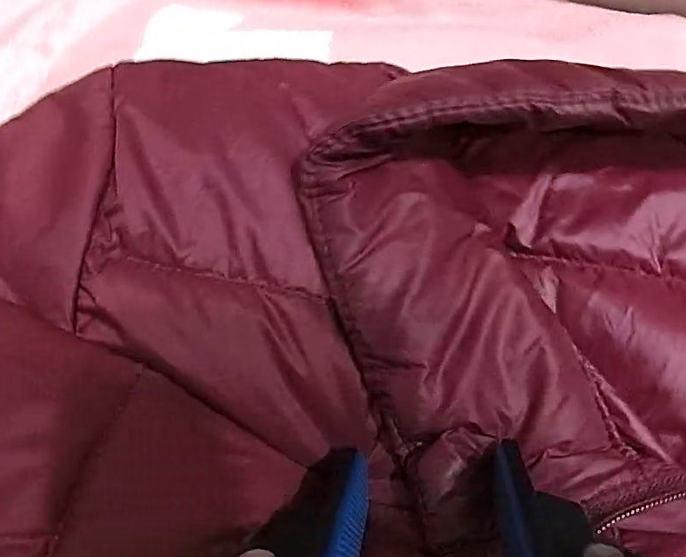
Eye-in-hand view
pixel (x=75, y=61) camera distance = 18.6 centimetres
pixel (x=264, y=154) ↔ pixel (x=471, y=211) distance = 5.4 centimetres
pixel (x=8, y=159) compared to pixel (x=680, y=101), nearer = Pixel (x=680, y=101)
